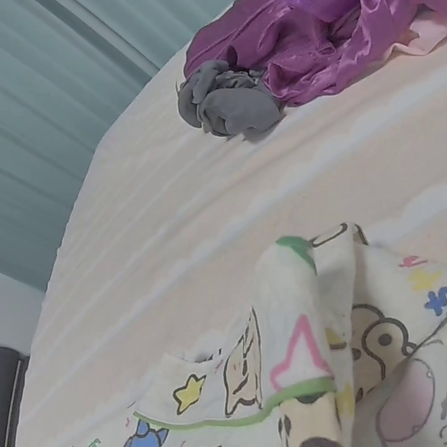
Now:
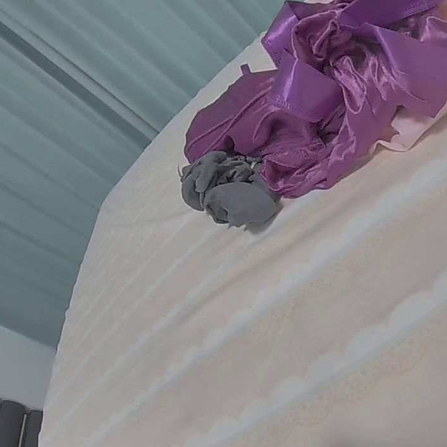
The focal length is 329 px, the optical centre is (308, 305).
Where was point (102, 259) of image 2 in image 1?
[96, 193]
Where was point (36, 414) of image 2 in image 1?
[28, 358]
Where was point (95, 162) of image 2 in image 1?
[93, 101]
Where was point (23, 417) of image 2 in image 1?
[17, 363]
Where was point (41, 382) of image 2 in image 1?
[32, 324]
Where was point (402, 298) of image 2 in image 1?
[418, 190]
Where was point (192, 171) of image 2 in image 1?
[190, 81]
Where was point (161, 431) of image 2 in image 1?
[142, 350]
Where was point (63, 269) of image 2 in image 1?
[59, 213]
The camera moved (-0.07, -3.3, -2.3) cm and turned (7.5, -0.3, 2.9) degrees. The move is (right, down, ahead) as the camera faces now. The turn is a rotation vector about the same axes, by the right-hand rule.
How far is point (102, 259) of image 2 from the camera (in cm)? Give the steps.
In image 1: (96, 193)
Lens distortion: too large to triangulate
Estimated depth ≈ 67.8 cm
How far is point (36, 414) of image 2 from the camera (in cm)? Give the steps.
In image 1: (28, 358)
Lens distortion: too large to triangulate
Estimated depth ≈ 156.4 cm
